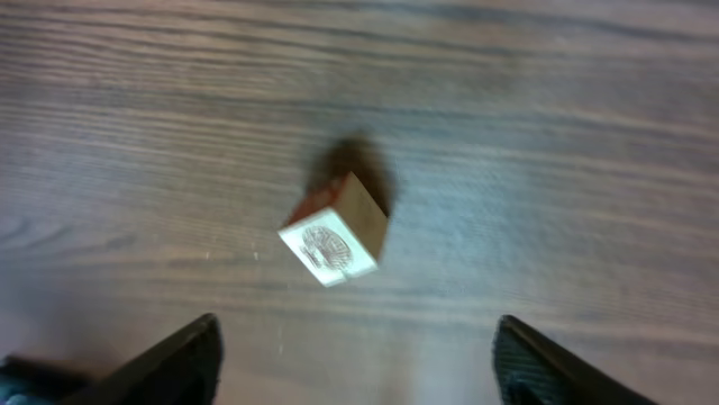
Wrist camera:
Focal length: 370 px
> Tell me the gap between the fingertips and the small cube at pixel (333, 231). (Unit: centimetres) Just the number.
4.7
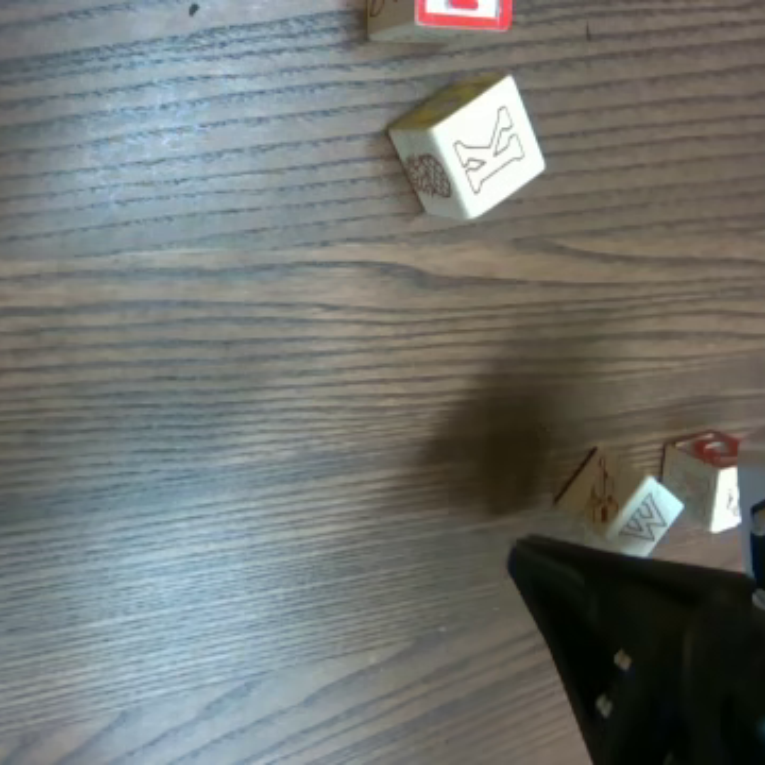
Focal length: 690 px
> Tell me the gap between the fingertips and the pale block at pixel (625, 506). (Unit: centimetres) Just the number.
23.0
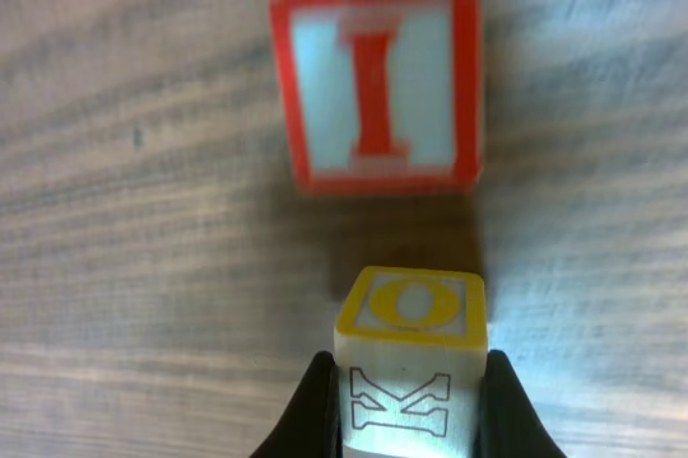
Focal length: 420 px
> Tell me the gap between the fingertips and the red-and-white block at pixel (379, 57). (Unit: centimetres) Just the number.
6.9
